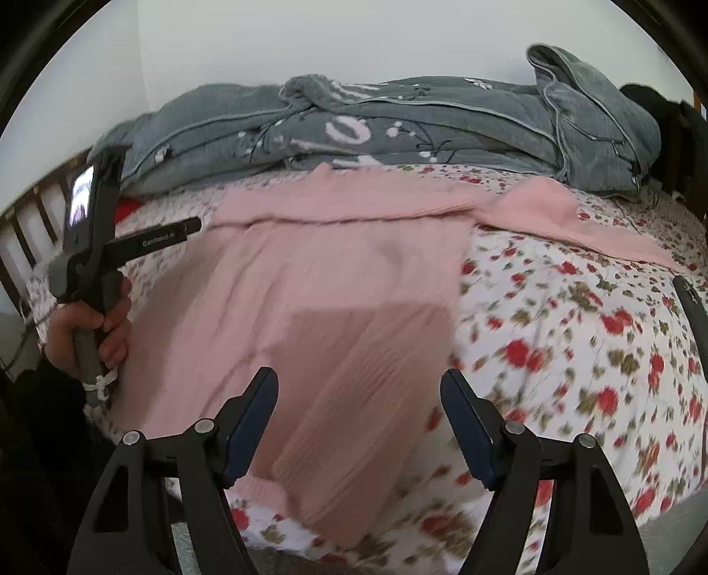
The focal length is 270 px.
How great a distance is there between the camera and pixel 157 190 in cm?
62.9

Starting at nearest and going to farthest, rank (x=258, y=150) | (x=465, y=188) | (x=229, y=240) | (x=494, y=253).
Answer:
(x=494, y=253), (x=229, y=240), (x=465, y=188), (x=258, y=150)

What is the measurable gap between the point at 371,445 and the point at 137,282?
36.8 centimetres

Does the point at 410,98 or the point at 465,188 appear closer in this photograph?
the point at 465,188

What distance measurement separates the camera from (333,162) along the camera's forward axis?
1.726 feet

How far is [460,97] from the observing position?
1.377 feet

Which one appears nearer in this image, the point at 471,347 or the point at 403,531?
the point at 403,531

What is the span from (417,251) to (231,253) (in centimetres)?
20.0

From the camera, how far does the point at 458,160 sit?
472mm

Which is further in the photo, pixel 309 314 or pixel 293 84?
pixel 293 84

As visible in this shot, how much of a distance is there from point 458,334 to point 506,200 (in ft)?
0.643

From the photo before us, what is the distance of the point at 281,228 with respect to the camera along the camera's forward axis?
0.309 meters

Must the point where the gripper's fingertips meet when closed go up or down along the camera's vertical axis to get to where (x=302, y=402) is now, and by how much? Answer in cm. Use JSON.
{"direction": "down", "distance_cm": 2.5}

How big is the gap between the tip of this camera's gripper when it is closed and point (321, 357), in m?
0.051

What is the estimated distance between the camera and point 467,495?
0.383ft

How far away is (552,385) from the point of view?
0.442 ft

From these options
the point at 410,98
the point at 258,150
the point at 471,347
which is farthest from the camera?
the point at 258,150

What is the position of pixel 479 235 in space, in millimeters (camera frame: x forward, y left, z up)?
(256, -122, 67)

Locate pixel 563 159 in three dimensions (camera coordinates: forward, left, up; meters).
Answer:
(0.388, -0.418, 0.292)

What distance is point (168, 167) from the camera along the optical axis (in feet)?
1.795

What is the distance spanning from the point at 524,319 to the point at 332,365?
0.438 feet

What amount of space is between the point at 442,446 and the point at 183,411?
184 mm

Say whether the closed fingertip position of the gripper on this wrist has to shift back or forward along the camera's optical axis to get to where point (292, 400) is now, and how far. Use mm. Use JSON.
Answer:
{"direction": "forward", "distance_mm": 29}

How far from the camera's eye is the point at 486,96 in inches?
16.20

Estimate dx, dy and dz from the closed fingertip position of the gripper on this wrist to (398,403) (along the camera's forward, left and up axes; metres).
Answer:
(0.008, -0.019, -0.018)

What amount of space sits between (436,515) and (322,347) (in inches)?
5.08

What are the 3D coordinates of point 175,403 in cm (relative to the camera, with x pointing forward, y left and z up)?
(16.9, 14.5, -8.1)
